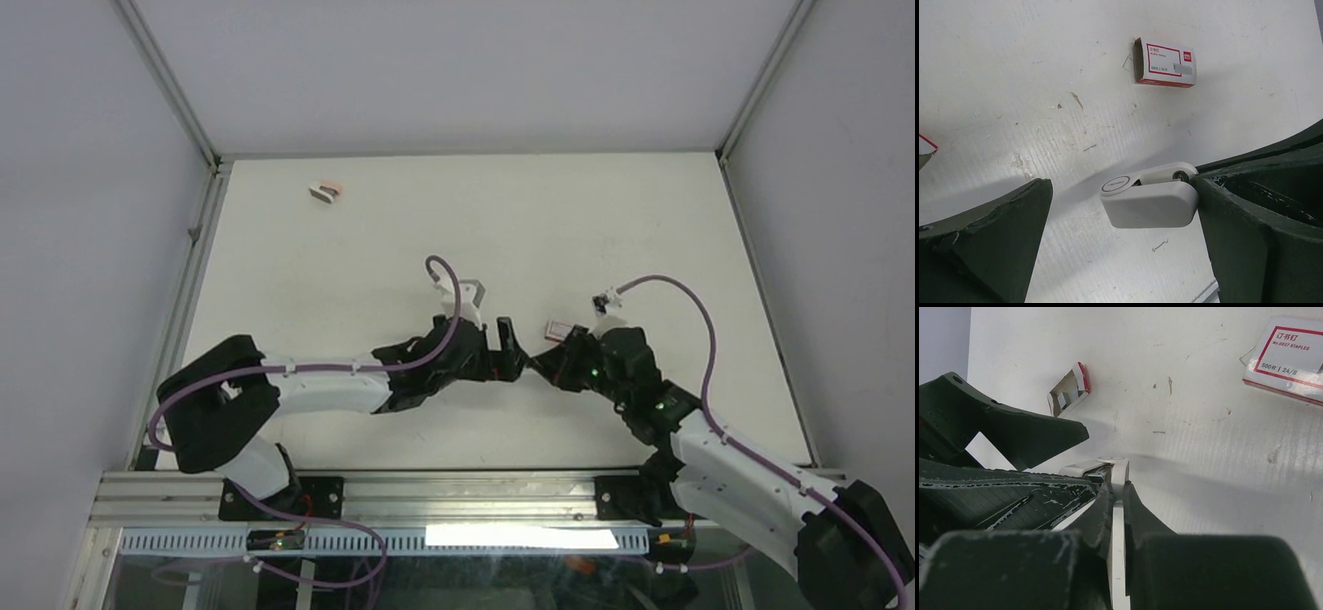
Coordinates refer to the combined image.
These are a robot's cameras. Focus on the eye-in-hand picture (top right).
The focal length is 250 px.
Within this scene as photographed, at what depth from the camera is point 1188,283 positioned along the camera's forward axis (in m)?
0.259

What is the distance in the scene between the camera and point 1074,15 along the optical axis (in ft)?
0.673

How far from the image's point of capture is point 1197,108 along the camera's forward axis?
0.898ft

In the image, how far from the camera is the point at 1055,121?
0.195 meters

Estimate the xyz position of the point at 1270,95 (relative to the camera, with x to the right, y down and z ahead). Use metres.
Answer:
(0.213, -0.083, 0.349)

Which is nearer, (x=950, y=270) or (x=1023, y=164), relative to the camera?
(x=950, y=270)

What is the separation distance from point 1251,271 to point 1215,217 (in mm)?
34

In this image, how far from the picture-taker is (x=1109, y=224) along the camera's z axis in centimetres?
21.5

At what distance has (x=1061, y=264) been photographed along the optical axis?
0.193m

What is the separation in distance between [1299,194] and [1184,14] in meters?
0.220

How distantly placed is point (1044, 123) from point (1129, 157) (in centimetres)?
8.1

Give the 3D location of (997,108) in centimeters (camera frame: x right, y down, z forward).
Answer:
(-8.8, -3.2, 17.4)

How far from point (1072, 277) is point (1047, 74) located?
0.162 metres

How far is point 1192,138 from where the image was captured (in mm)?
268

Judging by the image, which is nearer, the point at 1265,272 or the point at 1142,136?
the point at 1265,272

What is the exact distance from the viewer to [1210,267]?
0.906 ft
